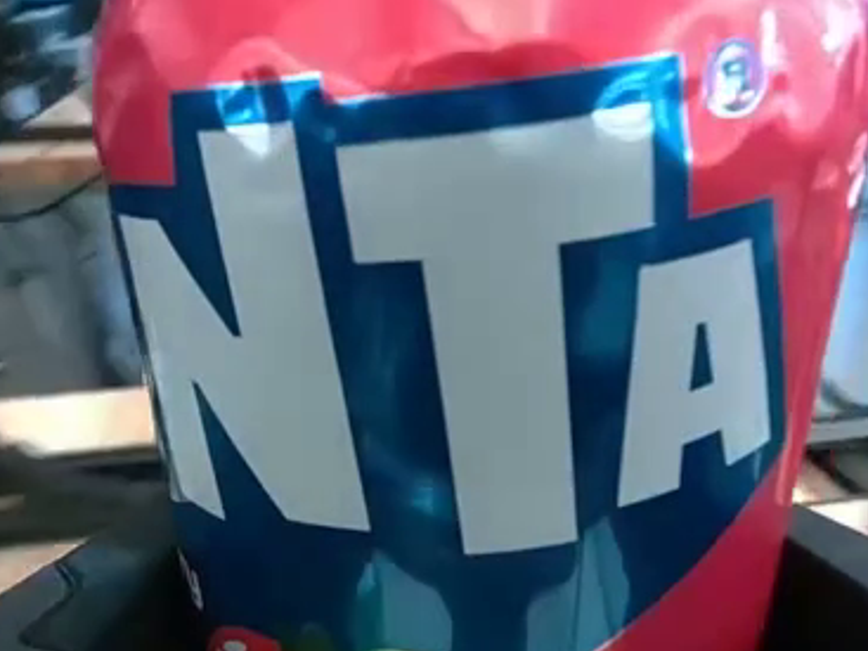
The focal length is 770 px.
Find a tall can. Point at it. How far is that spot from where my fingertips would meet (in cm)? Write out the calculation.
Where the fingertips would meet: at (483, 507), depth ≈ 10.9 cm
Tall can: at (490, 171), depth ≈ 5.3 cm
Ahead = object depth - fingertip depth = 5.3 - 10.9 = -5.6 cm
Right of the fingertips ≈ -0.5 cm
Down from the fingertips ≈ -3.3 cm
Straight-line distance = sqrt(ahead^2 + right^2 + down^2) = sqrt((-5.6)^2 + (-0.5)^2 + (-3.3)^2) = 6.5 cm
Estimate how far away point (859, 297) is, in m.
2.855
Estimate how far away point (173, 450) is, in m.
0.070
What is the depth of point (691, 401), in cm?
6.2
